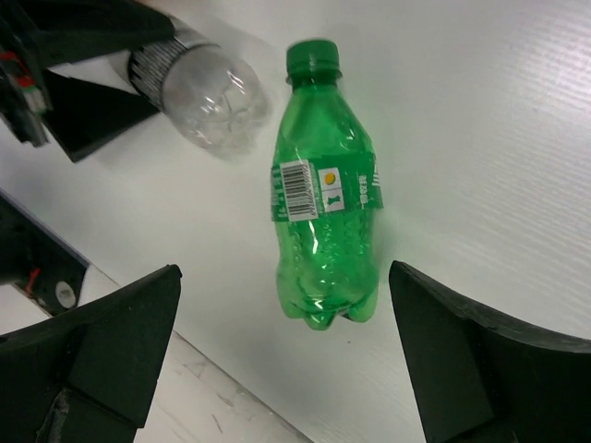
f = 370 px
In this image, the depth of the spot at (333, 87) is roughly 8.2 inches.
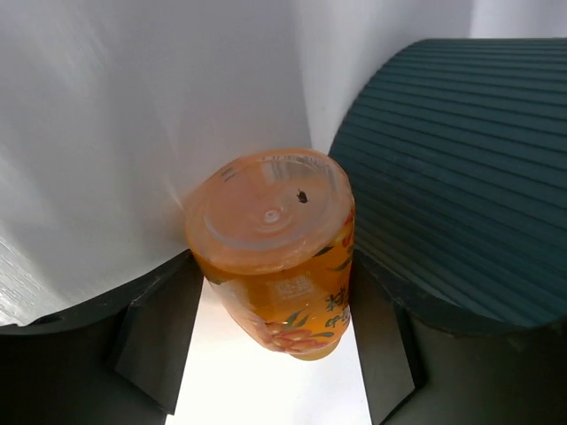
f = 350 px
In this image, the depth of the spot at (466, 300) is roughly 4.9 inches.
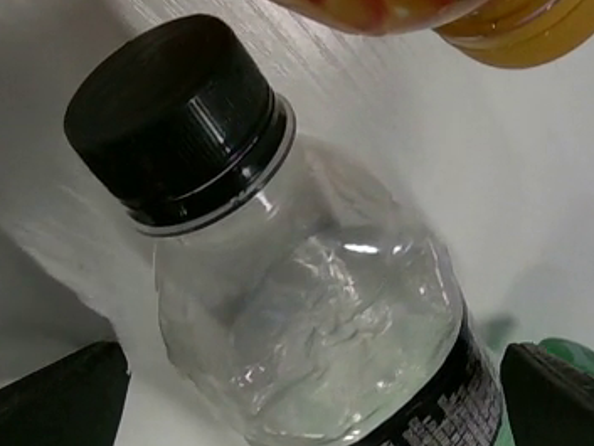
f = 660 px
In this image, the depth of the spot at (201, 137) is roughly 3.5 inches.
